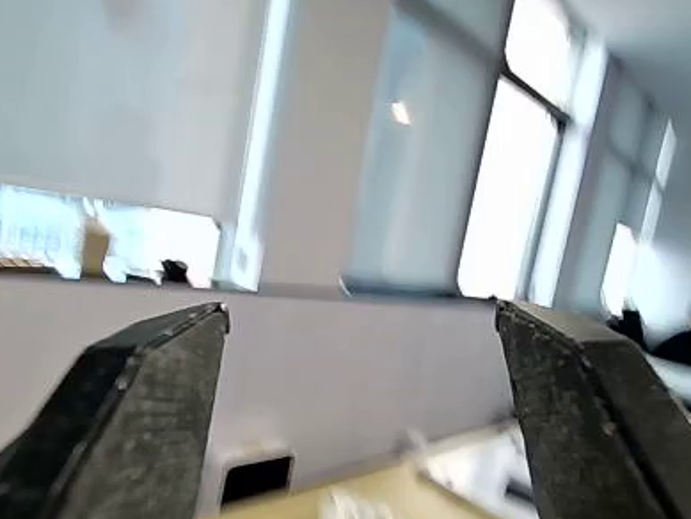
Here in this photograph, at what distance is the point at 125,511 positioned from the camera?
0.063 meters

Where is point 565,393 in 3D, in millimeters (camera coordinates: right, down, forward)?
(29, 17, 69)

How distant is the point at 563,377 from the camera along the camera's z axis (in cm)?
6.9

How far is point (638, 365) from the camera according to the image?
66mm

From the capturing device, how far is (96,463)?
0.058 metres

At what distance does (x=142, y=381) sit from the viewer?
67 millimetres

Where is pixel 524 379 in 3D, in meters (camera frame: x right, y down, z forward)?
(0.028, 0.019, 0.084)

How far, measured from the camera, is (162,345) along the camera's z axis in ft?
0.239

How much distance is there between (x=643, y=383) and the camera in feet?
0.208

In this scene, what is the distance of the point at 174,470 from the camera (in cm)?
7.7

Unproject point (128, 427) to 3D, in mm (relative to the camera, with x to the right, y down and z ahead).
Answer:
(-26, 20, 64)

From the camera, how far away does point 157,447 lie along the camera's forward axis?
0.232ft
